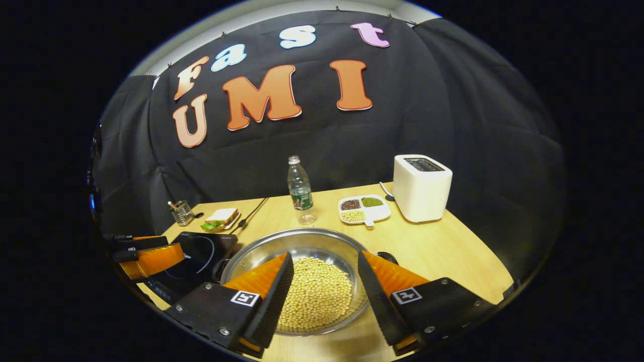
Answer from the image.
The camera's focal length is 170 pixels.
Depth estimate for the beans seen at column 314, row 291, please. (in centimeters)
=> Looks like 23.3 cm.
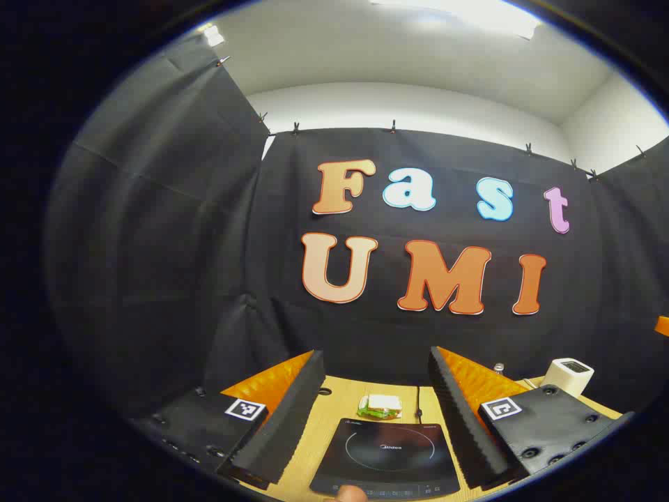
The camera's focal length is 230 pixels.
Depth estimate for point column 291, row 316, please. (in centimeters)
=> Looks like 94.0 cm.
